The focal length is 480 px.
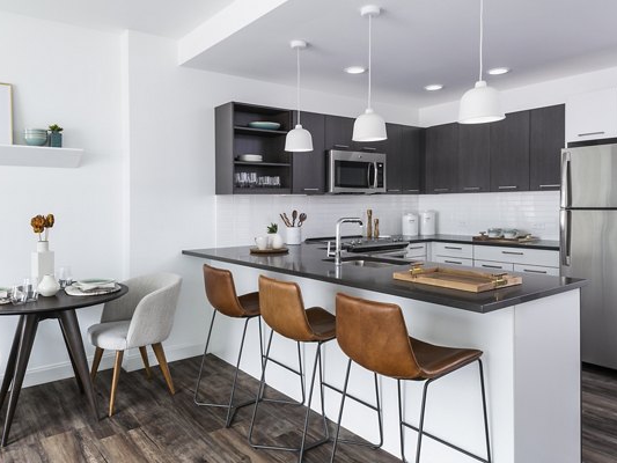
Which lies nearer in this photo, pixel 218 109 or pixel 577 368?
pixel 577 368

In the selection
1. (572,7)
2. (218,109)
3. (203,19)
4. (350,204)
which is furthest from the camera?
(350,204)

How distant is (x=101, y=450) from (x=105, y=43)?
2.98 meters

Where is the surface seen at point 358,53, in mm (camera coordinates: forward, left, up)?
(3877, -397, 1418)

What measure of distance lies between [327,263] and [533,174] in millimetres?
2750

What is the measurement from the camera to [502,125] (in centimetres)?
502

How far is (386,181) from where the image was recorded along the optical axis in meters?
5.43

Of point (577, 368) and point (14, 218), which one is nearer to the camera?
point (577, 368)

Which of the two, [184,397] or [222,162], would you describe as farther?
[222,162]

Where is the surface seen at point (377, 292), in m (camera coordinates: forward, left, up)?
(2.47, -0.35, -0.31)

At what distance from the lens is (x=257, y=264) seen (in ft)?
10.4

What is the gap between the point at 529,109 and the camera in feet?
16.1

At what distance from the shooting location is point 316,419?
300cm

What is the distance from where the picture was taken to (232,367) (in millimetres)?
3997

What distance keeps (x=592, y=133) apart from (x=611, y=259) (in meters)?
1.04

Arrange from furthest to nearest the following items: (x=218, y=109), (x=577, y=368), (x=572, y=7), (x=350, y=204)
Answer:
(x=350, y=204), (x=218, y=109), (x=572, y=7), (x=577, y=368)

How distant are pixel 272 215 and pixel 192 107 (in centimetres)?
127

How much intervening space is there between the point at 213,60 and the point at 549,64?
2.89 meters

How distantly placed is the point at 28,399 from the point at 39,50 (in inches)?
98.2

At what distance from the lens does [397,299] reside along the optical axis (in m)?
2.61

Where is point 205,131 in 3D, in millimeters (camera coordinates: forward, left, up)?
(4238, 904, 879)

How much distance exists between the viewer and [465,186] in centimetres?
541

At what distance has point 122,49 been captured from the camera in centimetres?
387
